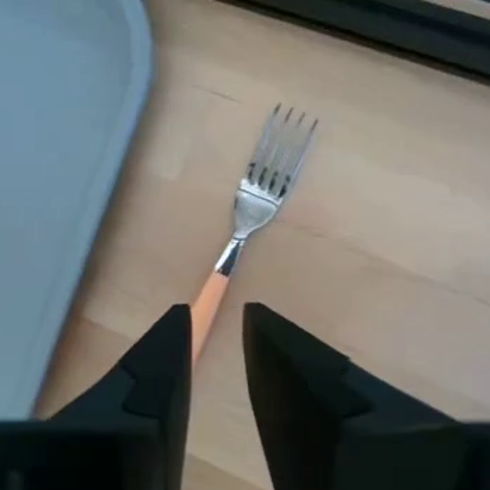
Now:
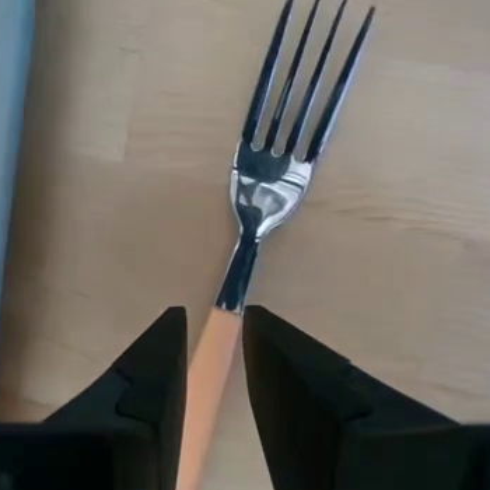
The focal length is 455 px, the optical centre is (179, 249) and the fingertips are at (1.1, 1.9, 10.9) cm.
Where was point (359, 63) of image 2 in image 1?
[310, 146]
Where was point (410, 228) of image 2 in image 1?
[337, 243]
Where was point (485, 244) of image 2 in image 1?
[381, 259]
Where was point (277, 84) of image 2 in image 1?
[266, 150]
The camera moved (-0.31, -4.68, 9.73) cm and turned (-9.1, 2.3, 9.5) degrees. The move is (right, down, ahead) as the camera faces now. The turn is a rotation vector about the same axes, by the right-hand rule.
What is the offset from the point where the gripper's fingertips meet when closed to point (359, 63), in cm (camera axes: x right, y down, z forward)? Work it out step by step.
Same point in image 1: (310, 146)
Lens distortion: small
Without the rotation = (310, 146) rotated by (9.1, -2.3, -9.5) degrees = (271, 48)
Parallax in x = 271 - 359 = -88 px
Pixels from centre = 271 - 179 = 92 px
Depth = (focal length * move right - pixels from centre * move ahead) / parallax = (455 * (-0.31) - 92 * 9.73) / (-88) = (-141.05 - 895.16) / (-88) = -1036.21 / (-88) = 11.8 cm
Right of the camera = (x - centre x) * depth / focal length = (359 - 179) * 11.8 / 455 = 4.7 cm
Down from the camera = (y - centre y) * depth / focal length = (63 - 249) * 11.8 / 455 = -4.8 cm
Offset = (right, down, depth) - fingertips = (4.7, -4.8, 11.8) - (1.1, 1.9, 10.9) = (3.6, -6.7, 0.9) cm
Would the fingertips close on that exact spot? no
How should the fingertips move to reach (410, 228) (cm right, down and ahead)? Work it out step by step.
Same point in image 1: (337, 243)
Lens distortion: small
Without the rotation = (337, 243) rotated by (9.1, -2.3, -9.5) degrees = (310, 146)
Parallax in x = 310 - 410 = -100 px
Pixels from centre = 310 - 179 = 131 px
Depth = (focal length * move right - pixels from centre * move ahead) / parallax = (455 * (-0.31) - 131 * 9.73) / (-100) = (-141.05 - 1274.63) / (-100) = -1415.68 / (-100) = 14.2 cm
Right of the camera = (x - centre x) * depth / focal length = (410 - 179) * 14.2 / 455 = 7.2 cm
Down from the camera = (y - centre y) * depth / focal length = (228 - 249) * 14.2 / 455 = -0.7 cm
Offset = (right, down, depth) - fingertips = (7.2, -0.7, 14.2) - (1.1, 1.9, 10.9) = (6.1, -2.6, 3.3) cm
Would the fingertips close on that exact spot? no
